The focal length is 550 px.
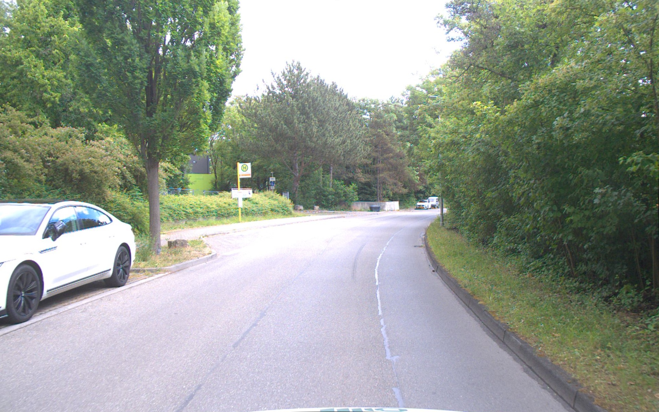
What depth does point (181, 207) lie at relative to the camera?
28.4 metres

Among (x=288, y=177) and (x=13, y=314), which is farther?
(x=288, y=177)

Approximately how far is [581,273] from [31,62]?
63.0 ft

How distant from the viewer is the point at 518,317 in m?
6.63

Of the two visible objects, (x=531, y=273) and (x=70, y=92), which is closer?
(x=531, y=273)

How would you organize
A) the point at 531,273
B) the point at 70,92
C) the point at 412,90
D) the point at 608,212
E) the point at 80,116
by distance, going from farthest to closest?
the point at 412,90 → the point at 80,116 → the point at 70,92 → the point at 531,273 → the point at 608,212

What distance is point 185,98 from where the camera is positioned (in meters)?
12.4

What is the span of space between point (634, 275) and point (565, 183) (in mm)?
2207

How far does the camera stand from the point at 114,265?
29.5 feet

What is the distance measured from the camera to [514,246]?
1244cm

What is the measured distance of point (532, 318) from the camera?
653cm

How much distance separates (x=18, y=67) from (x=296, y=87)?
3676 centimetres

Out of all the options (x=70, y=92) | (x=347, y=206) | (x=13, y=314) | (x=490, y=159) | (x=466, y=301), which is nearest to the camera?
(x=13, y=314)

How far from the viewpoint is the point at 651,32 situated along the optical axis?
17.8ft

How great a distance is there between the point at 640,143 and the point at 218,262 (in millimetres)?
9676

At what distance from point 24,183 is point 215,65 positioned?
579cm

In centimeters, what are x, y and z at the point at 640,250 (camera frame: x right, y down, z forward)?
(444, 66, 806)

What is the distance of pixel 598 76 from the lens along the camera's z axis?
735 cm

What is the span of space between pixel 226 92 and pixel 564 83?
891 cm

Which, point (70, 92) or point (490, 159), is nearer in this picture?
point (490, 159)

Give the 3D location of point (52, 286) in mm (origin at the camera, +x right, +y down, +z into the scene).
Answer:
(-3646, 1037, 7162)

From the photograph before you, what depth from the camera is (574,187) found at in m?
7.85

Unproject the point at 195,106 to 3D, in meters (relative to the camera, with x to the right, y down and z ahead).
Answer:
(-3.24, -2.12, 12.82)
